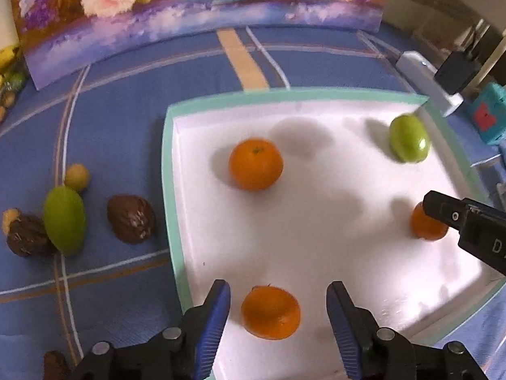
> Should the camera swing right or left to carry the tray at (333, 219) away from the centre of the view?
Left.
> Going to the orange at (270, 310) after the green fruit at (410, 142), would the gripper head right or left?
Left.
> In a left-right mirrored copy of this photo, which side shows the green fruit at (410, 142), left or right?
Left.
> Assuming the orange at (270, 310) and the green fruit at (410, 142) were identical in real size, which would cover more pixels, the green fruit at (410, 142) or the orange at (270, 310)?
The orange.
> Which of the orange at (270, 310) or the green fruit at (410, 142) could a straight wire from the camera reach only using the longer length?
The green fruit.
